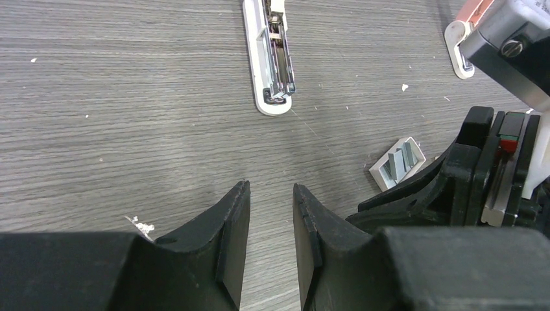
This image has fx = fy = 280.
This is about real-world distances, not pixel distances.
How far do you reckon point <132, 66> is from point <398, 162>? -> Approximately 23.2 centimeters.
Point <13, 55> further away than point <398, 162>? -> nope
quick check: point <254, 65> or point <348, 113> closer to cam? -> Point <254, 65> sits closer.
